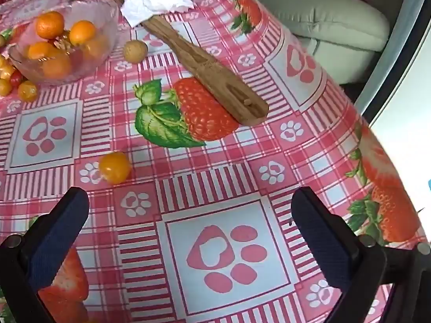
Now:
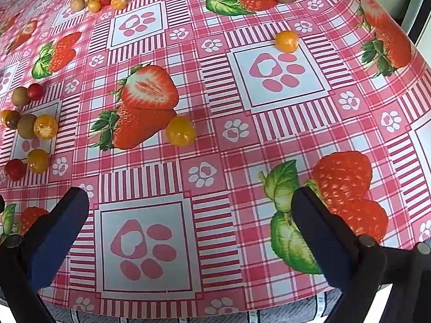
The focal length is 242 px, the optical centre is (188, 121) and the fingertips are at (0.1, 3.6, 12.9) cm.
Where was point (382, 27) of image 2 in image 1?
[383, 186]
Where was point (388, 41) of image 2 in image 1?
[388, 207]
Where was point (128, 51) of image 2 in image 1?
[28, 186]
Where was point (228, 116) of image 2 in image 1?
out of view
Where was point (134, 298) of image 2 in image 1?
out of view
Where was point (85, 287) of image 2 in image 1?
out of view
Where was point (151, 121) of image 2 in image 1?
[55, 311]
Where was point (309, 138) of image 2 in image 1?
out of view
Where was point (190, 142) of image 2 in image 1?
out of view
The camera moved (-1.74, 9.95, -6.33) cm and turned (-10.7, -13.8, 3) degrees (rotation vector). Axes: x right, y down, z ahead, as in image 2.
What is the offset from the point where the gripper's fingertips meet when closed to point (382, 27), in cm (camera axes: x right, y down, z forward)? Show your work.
In image 1: (383, 186)
Lens distortion: too large to triangulate
Depth by eye ≈ 14.9 cm
Right of the camera ≈ 17.0 cm
Down from the camera ≈ -8.3 cm
Offset = (right, down, depth) - fingertips = (17.0, -8.3, 14.9) - (0.1, 3.6, 12.9) = (16.9, -11.9, 2.0) cm
Would closing now pinch that exact spot? no
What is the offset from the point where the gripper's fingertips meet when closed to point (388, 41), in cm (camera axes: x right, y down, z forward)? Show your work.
In image 1: (388, 207)
Lens distortion: too large to triangulate
Depth by eye ≈ 14.6 cm
Right of the camera ≈ 17.3 cm
Down from the camera ≈ -6.8 cm
Offset = (right, down, depth) - fingertips = (17.3, -6.8, 14.6) - (0.1, 3.6, 12.9) = (17.2, -10.4, 1.7) cm
Would closing now pinch that exact spot? no
